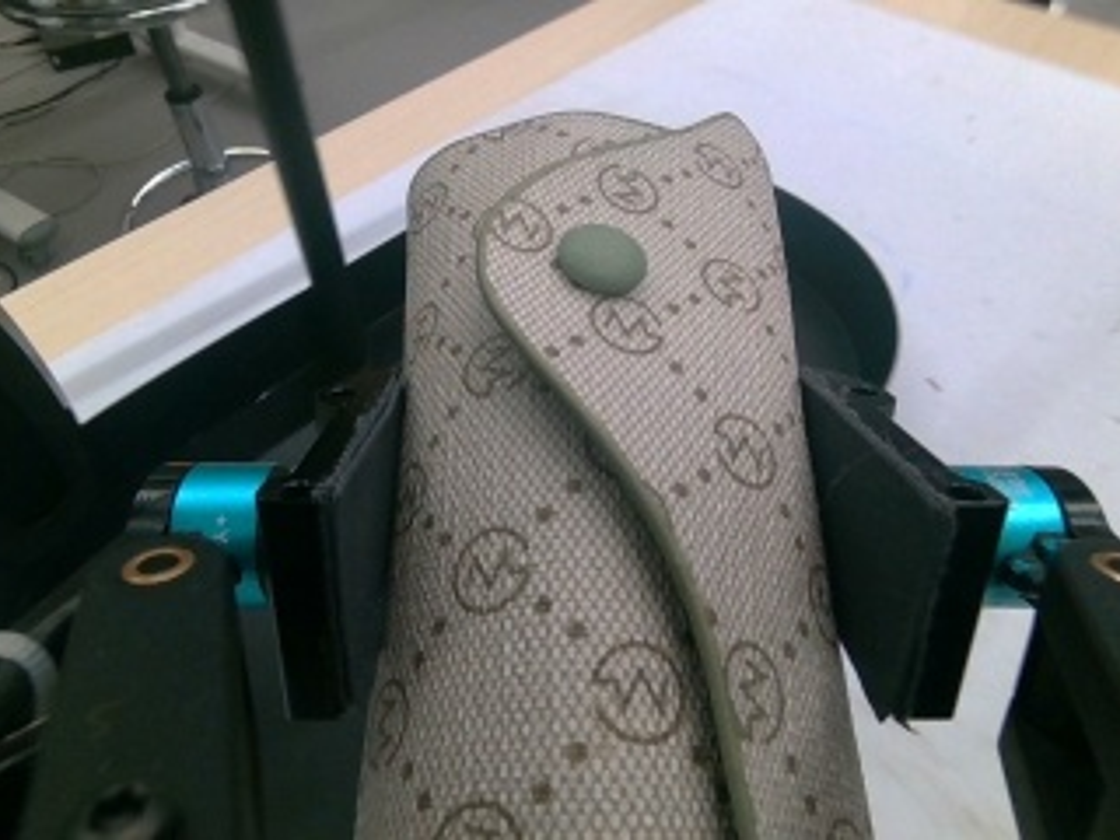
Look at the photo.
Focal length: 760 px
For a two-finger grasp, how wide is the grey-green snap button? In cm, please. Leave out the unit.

1.1

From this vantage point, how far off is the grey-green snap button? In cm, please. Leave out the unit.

9.5

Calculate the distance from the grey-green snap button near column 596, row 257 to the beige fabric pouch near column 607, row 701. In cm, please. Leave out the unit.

5.2

